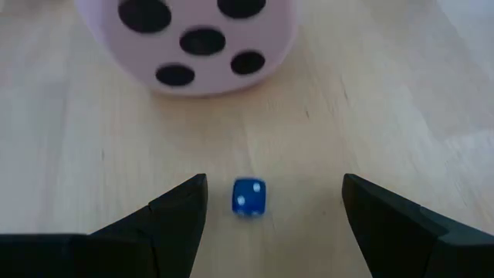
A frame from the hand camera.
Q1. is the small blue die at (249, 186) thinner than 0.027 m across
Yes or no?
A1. Yes.

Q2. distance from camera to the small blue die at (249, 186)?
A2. 11.1 cm.

